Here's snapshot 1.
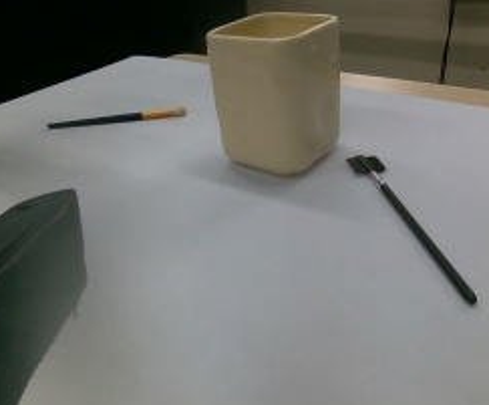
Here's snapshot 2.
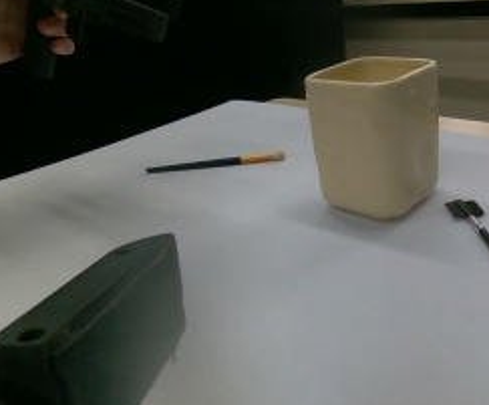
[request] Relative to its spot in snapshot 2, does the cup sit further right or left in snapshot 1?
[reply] Left.
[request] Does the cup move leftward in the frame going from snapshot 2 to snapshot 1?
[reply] Yes.
